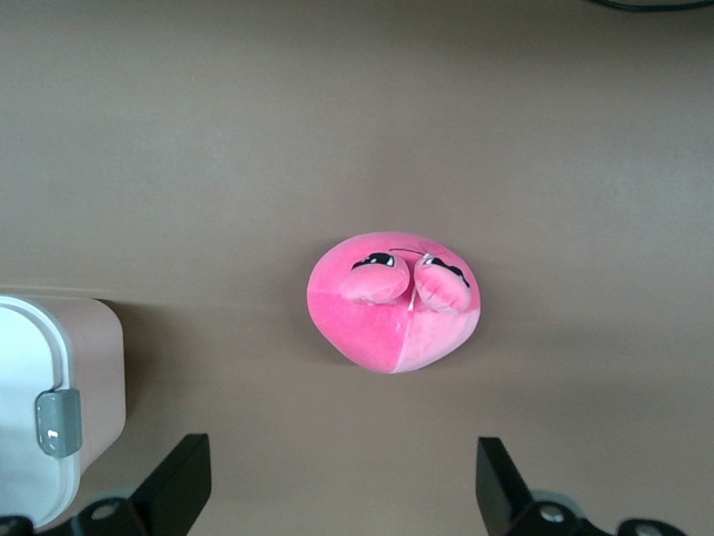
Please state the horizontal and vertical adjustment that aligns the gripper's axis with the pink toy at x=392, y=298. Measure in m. 0.025 right; 0.022 up
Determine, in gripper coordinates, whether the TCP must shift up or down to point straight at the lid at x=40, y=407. down
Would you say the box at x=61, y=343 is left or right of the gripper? left
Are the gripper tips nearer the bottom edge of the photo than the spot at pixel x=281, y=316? yes
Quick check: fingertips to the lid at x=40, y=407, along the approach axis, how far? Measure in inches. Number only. 10.0
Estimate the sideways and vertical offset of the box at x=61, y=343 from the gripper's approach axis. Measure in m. 0.291 left; 0.029 down
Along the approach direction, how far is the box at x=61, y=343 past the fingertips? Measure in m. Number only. 0.269
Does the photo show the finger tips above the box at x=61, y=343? no
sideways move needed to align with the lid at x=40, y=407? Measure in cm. 30.4 left
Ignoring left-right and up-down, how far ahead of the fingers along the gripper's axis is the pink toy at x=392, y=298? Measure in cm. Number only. 21.6
